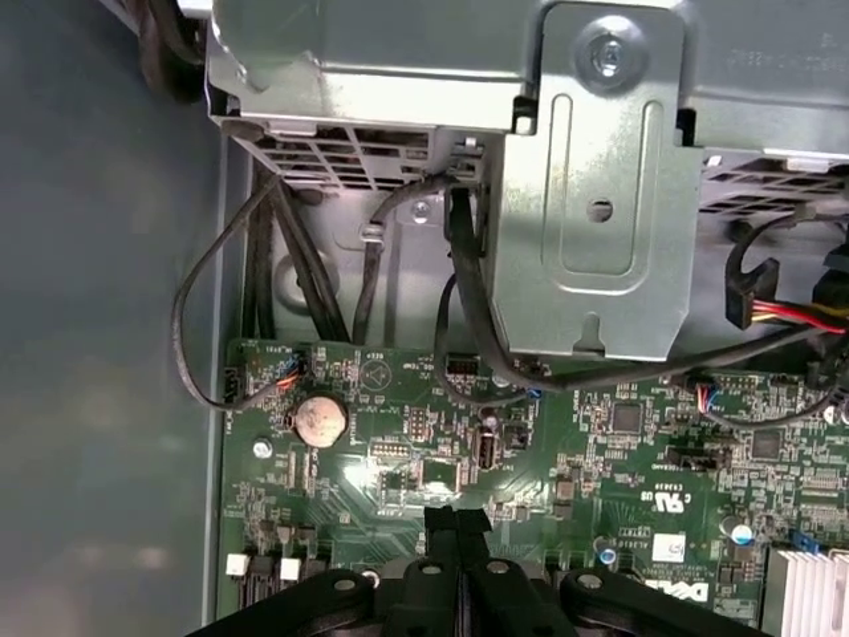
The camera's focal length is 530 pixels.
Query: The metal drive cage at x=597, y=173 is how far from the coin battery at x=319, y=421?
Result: About 0.137 m, straight-line.
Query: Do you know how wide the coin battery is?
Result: It's about 0.021 m across.
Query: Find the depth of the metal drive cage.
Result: Maybe 0.125 m.
